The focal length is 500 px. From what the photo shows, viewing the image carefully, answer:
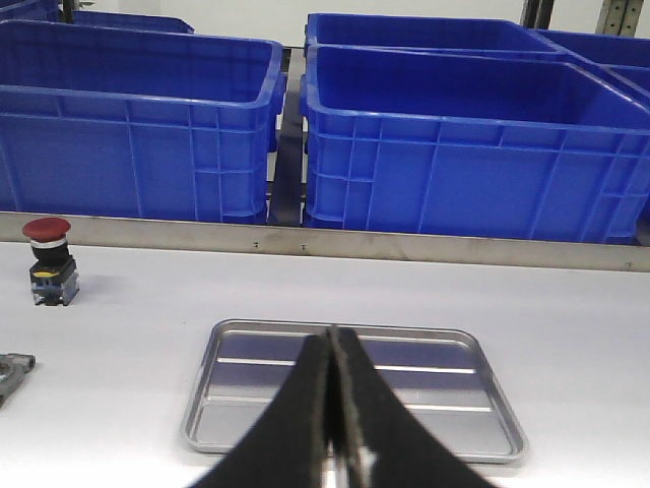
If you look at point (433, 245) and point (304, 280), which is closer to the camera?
point (304, 280)

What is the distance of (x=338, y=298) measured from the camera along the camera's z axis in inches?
20.56

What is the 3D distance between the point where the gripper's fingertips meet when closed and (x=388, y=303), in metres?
0.410

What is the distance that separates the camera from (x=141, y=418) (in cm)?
35.5

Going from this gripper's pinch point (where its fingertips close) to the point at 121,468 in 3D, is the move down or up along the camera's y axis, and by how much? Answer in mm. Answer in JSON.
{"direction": "down", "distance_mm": 116}

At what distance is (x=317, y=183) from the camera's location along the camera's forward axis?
0.578 meters

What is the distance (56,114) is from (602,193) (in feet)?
1.986

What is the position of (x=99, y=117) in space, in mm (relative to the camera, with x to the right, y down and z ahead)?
(-233, -120, 526)

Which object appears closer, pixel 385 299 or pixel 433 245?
pixel 385 299

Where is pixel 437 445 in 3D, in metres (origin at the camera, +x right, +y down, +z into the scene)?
(0.016, 0.030, 0.071)

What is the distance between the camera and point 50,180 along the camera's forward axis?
0.567 meters

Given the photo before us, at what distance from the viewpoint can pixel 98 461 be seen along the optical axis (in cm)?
32.0

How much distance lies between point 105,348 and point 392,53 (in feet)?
2.001

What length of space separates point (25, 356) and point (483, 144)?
18.67 inches

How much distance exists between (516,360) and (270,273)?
0.264 metres

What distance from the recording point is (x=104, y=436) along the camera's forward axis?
33.7cm

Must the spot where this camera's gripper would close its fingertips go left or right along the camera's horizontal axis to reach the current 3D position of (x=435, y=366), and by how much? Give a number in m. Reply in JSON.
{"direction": "right", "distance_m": 0.093}

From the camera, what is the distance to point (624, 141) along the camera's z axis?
54.1cm

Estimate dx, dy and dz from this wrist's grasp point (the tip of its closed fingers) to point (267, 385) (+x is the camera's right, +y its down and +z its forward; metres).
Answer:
(-0.045, 0.087, 0.273)

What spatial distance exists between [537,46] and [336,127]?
590 millimetres

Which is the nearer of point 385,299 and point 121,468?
point 121,468

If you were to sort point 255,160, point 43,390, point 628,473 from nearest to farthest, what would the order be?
point 628,473, point 43,390, point 255,160

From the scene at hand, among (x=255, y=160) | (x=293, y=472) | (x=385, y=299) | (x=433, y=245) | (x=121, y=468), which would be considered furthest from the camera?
(x=433, y=245)

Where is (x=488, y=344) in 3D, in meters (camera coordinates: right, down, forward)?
(0.154, 0.104, 0.468)

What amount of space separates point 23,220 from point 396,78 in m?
0.572

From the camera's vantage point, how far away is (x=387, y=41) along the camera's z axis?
1.092 metres

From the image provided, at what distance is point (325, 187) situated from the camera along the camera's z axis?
57.9 centimetres
